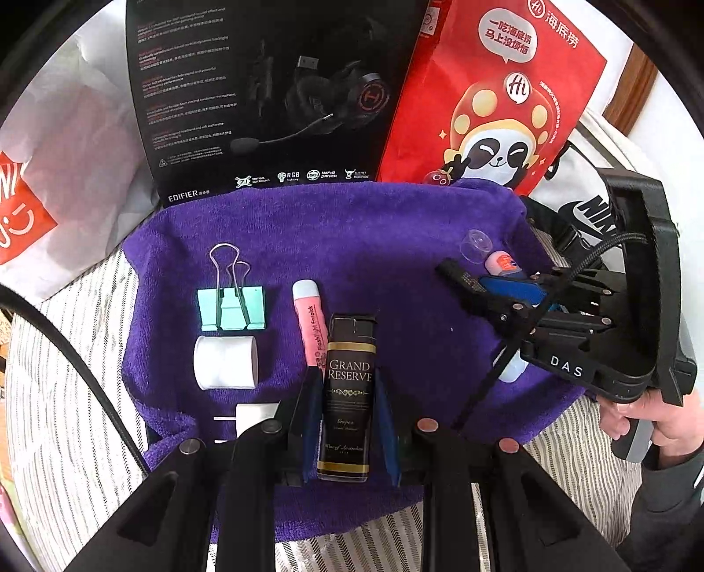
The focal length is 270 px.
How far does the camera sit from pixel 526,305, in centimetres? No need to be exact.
about 15 centimetres
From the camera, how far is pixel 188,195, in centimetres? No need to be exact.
about 19 centimetres
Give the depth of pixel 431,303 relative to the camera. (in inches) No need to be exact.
about 8 inches
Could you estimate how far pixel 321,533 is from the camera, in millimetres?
about 106 millimetres
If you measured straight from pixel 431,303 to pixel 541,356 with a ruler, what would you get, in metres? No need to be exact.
about 0.09 metres
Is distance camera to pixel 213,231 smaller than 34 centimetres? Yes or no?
yes
